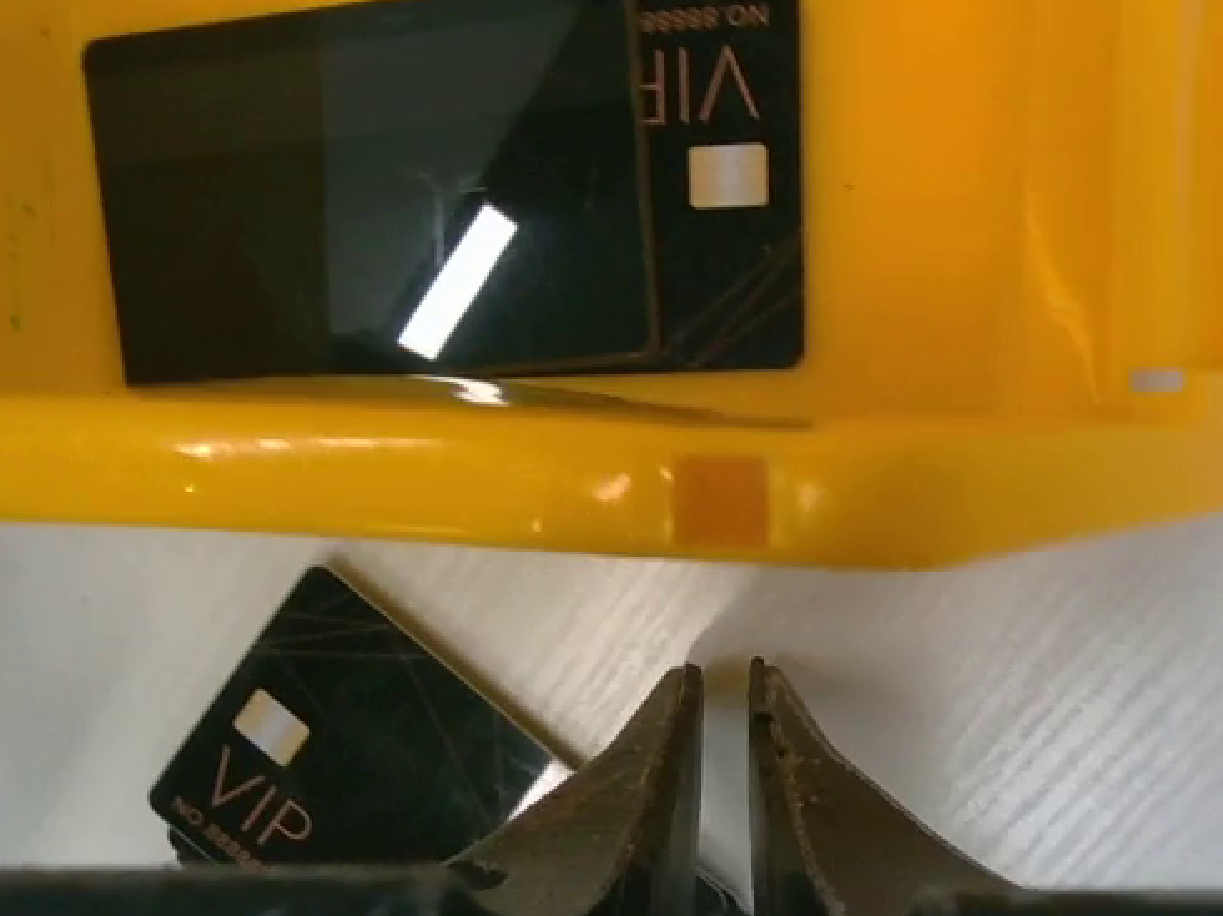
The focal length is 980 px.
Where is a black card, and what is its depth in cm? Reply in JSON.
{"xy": [717, 51], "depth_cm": 13.7}
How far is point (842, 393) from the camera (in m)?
0.142
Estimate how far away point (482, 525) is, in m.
0.074
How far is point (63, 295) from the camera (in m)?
0.150
